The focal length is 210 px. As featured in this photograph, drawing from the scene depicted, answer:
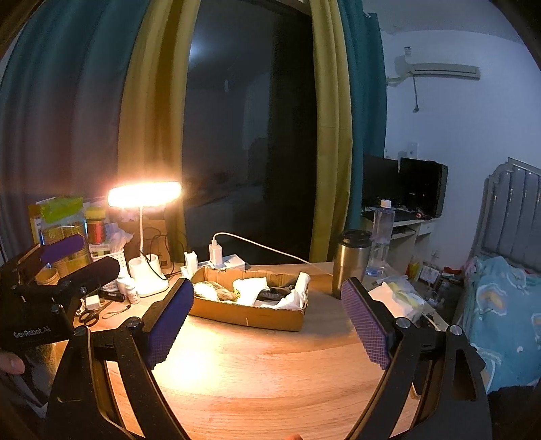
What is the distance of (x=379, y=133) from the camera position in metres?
1.342

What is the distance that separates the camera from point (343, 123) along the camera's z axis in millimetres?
933

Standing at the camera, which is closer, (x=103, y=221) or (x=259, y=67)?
(x=103, y=221)

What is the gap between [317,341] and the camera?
356 millimetres

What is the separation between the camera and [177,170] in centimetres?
61.6

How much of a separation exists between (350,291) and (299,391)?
271 millimetres

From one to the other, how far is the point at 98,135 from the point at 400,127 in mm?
2341

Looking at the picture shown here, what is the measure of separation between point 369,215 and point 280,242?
0.599 metres

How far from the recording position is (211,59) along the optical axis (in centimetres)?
78.2

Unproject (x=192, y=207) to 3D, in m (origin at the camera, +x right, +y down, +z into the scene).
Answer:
(-0.340, -0.060, 0.904)

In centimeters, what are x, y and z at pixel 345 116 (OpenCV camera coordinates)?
(39.8, -53.8, 92.4)

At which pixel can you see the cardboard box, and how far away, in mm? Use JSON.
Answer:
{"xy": [250, 312], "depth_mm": 373}

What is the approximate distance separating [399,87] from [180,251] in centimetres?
240.4

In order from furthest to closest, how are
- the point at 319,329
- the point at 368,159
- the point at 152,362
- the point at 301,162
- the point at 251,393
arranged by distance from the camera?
the point at 368,159 > the point at 301,162 > the point at 319,329 > the point at 251,393 > the point at 152,362

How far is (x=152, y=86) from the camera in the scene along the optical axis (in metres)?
0.531

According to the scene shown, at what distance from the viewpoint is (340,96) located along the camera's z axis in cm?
87.8

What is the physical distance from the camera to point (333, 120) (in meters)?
0.901

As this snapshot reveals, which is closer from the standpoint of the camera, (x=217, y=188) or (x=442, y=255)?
(x=217, y=188)
